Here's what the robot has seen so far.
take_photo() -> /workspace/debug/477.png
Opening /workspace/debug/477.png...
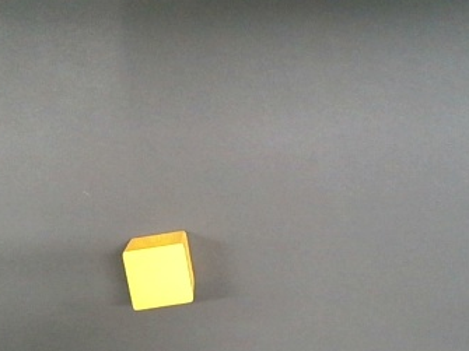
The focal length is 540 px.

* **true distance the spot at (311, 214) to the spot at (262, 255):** 5.6cm
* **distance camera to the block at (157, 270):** 42.2cm
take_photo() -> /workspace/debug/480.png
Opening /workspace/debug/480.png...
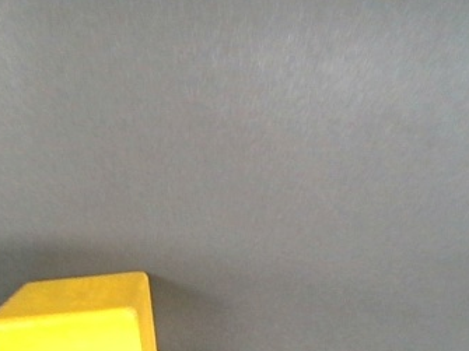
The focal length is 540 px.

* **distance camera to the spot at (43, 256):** 21.1cm
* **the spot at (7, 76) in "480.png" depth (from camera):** 20.7cm
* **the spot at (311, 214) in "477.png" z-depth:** 48.1cm
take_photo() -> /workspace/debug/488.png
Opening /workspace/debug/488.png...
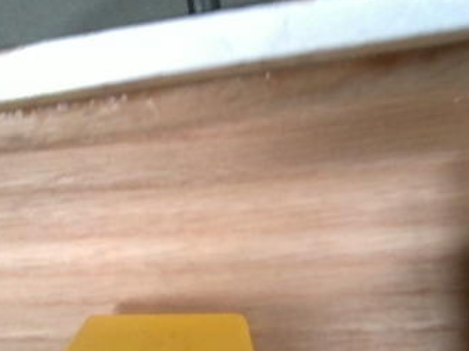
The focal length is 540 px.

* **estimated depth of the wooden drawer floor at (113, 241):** 17.1cm
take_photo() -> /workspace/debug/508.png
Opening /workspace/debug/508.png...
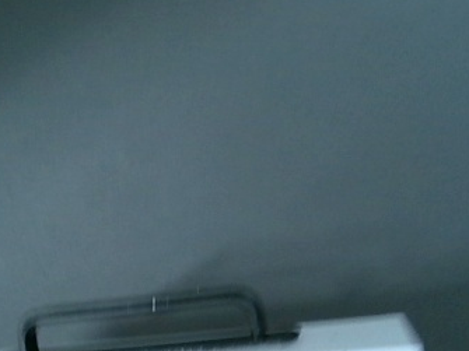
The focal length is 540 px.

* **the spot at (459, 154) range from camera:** 43.8cm
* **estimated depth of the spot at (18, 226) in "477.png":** 46.4cm
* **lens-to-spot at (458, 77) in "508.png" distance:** 43.7cm
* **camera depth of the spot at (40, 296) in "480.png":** 18.4cm
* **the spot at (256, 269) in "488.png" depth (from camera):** 17.2cm
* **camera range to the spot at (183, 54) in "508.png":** 46.6cm
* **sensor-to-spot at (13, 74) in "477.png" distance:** 45.2cm
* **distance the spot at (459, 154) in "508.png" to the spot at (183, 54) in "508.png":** 23.4cm
